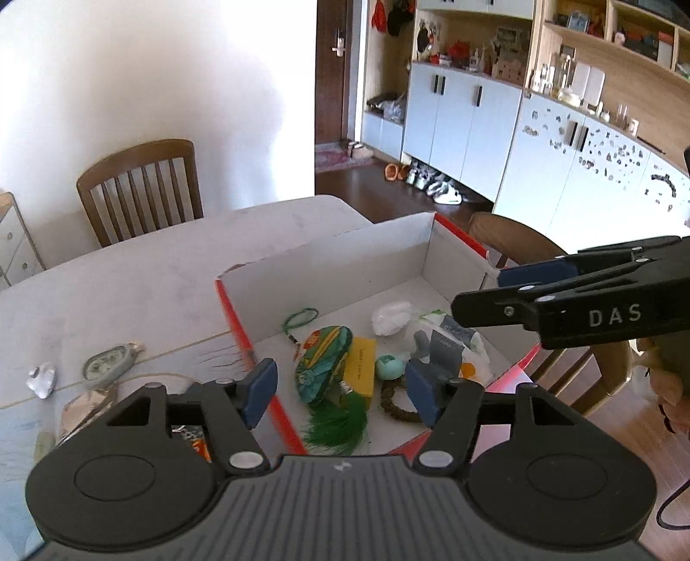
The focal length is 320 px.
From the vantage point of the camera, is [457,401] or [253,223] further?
[253,223]

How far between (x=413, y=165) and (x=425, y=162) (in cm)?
14.1

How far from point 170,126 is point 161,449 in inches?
47.25

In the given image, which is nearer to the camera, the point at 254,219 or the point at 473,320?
the point at 473,320

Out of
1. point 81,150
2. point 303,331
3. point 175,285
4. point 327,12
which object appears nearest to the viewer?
point 303,331

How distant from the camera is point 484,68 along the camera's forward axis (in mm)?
1730

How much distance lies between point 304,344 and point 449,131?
2158mm

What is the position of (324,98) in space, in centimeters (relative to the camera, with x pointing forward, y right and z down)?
(260.2, -17.0, -175.6)

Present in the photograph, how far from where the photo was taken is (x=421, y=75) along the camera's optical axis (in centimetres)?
194.5

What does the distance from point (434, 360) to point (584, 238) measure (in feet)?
5.489

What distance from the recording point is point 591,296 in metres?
0.091

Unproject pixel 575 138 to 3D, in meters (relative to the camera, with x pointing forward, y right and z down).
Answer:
(1.221, 1.208, -0.784)

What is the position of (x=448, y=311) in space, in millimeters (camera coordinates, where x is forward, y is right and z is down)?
(408, 137, 28)

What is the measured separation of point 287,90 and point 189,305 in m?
1.025

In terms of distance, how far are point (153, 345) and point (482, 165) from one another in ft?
6.804

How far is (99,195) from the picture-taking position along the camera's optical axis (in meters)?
0.849

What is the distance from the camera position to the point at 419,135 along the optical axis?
2226mm

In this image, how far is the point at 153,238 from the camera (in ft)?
1.662

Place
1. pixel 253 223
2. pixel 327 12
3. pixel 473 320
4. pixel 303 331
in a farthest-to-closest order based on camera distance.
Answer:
pixel 327 12, pixel 253 223, pixel 303 331, pixel 473 320

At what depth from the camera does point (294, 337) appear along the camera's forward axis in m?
0.371

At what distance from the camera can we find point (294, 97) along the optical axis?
1095 millimetres

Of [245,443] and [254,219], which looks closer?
[245,443]

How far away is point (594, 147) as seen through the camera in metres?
1.147
